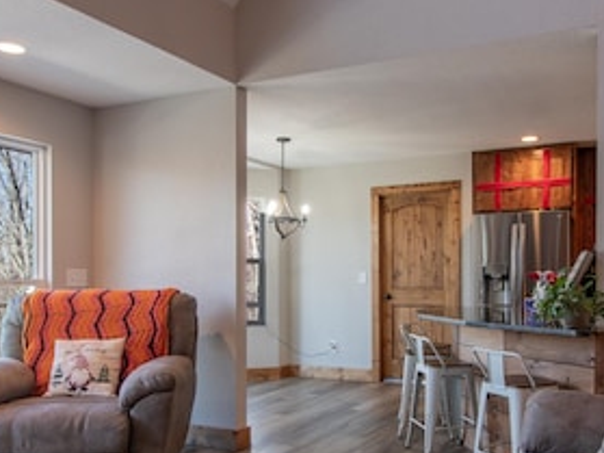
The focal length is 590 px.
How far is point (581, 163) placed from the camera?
18.5ft

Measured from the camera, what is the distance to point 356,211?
6.66 m

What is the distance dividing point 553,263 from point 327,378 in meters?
2.77

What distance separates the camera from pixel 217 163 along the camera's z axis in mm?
4182

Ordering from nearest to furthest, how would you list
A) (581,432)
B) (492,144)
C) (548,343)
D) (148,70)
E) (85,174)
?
(581,432)
(548,343)
(148,70)
(85,174)
(492,144)

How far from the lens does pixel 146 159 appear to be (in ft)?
14.9

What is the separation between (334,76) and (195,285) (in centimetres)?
171

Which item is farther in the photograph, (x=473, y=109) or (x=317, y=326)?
(x=317, y=326)

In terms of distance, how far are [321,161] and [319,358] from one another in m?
2.25

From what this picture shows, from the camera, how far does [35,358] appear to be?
12.1 ft

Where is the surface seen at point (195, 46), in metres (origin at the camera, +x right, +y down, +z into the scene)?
(-0.63, -1.09, 3.83)

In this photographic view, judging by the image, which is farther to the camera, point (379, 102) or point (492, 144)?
point (492, 144)

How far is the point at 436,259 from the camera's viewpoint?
6.22 meters

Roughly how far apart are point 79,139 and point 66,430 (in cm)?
245

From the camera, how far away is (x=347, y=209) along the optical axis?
6.72 m

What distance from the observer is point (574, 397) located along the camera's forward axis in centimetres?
218

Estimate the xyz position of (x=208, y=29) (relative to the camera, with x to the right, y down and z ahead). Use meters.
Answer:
(-0.57, -1.23, 3.96)

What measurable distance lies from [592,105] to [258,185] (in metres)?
3.63

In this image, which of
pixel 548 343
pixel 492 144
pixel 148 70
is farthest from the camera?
pixel 492 144

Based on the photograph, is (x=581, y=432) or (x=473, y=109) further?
(x=473, y=109)

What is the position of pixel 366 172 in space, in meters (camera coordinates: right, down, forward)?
(0.76, -0.58, 6.63)

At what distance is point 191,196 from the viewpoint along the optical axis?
4.28 m

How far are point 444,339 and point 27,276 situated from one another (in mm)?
3996
